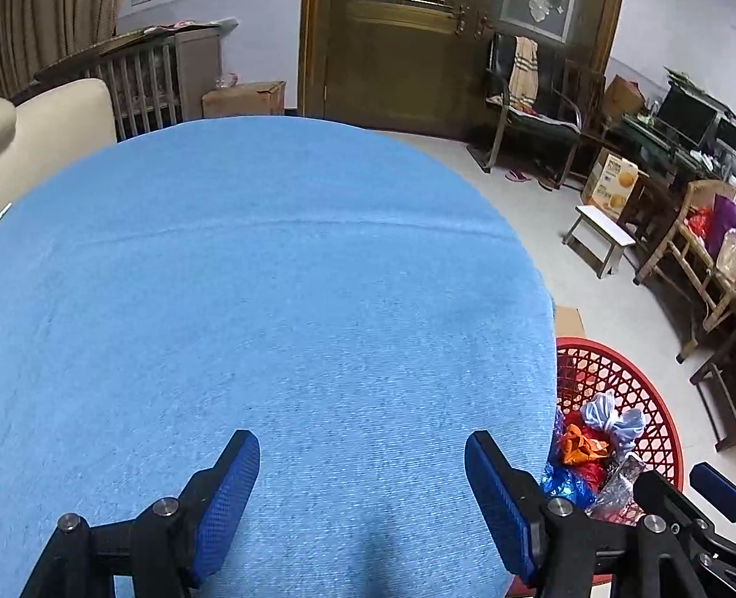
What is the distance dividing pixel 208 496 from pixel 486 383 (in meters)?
0.22

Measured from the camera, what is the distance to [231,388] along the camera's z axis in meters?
0.23

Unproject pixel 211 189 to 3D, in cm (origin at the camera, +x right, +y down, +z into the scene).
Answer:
(-20.2, -14.9, 42.1)

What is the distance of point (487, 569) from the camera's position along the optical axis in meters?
0.15

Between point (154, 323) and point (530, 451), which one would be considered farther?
point (154, 323)

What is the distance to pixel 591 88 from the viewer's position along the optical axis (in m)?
1.97

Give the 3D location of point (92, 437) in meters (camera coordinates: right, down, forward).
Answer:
(-0.195, 0.091, 0.181)

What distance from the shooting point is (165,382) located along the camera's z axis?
0.22 meters

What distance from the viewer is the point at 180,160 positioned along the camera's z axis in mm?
491

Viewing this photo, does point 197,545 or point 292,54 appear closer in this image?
point 197,545

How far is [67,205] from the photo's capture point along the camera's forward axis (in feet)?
1.31

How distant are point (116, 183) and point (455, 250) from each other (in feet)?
1.67

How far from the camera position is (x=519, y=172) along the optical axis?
224.6 cm

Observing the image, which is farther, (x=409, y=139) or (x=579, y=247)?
(x=409, y=139)

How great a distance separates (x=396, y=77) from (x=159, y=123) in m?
1.61

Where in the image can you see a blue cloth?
[274, 293]

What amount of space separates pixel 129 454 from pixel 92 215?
0.38m

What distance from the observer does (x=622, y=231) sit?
144.0 cm
